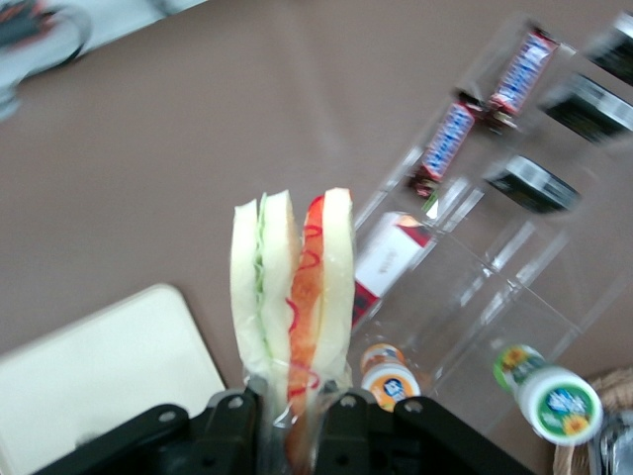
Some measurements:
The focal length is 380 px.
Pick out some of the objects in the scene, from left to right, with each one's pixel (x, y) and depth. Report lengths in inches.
- white tray: [75, 383], 22.7 in
- chocolate bar: [458, 121], 18.4 in
- clear plastic tray: [494, 274], 20.4 in
- small black box: [527, 183], 14.7 in
- chocolate bar: [536, 48], 18.1 in
- small black box: [582, 105], 14.5 in

